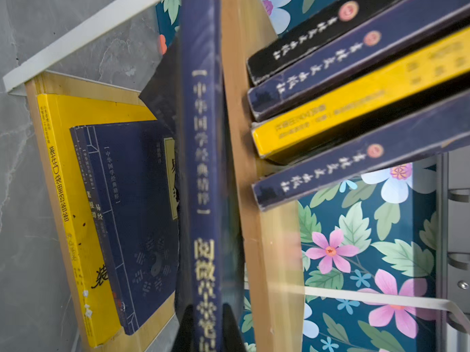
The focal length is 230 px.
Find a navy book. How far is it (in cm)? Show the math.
Position in the image: (126, 153)
Edge pixels: (119, 123), (164, 301)
Size in pixels = √((164 − 119)² + (301 − 123)²) = 184 px
Real size ≈ 18.3 cm
Distance = focal length × real size ÷ size in pixels = 230 × 18.3 ÷ 184 = 22.9 cm
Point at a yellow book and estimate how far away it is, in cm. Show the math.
Position in the image: (410, 79)
Edge pixels: (382, 67), (398, 100)
Size in pixels = √((398 − 382)² + (100 − 67)²) = 37 px
Real size ≈ 1.3 cm
Distance = focal length × real size ÷ size in pixels = 230 × 1.3 ÷ 37 = 8.1 cm
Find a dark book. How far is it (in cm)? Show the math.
Position in the image: (365, 1)
Edge pixels: (322, 9), (338, 36)
Size in pixels = √((338 − 322)² + (36 − 9)²) = 31 px
Real size ≈ 1.3 cm
Distance = focal length × real size ÷ size in pixels = 230 × 1.3 ÷ 31 = 9.6 cm
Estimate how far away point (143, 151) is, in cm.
23.6
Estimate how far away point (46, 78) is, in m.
0.191
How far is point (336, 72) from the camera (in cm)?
9.2
